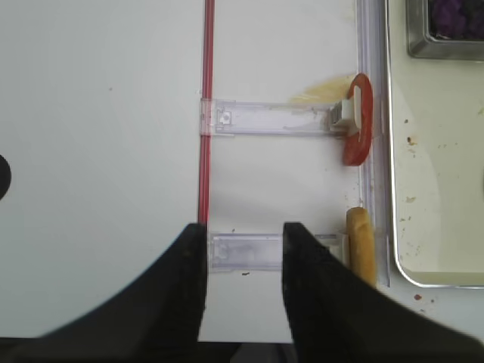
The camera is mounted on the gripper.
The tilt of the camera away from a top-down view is 5 degrees.
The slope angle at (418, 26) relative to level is 89 degrees.
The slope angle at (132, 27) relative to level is 0 degrees.
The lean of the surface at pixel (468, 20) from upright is 79 degrees.
